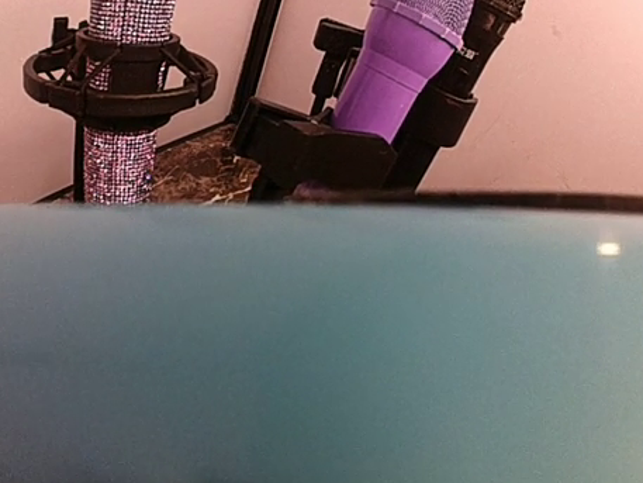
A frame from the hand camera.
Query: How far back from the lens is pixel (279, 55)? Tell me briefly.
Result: Estimated at 91.1 cm.
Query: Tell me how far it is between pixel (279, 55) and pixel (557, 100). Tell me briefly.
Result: Best guess: 53.3 cm.
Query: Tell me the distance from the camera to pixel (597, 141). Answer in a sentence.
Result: Its depth is about 71.4 cm.
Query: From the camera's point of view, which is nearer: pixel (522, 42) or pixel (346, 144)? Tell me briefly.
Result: Pixel (346, 144), by the look of it.
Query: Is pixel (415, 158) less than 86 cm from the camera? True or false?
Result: true
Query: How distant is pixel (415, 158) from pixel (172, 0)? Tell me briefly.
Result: Roughly 21.1 cm.
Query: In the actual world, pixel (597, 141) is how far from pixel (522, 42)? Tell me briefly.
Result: Around 20.7 cm.
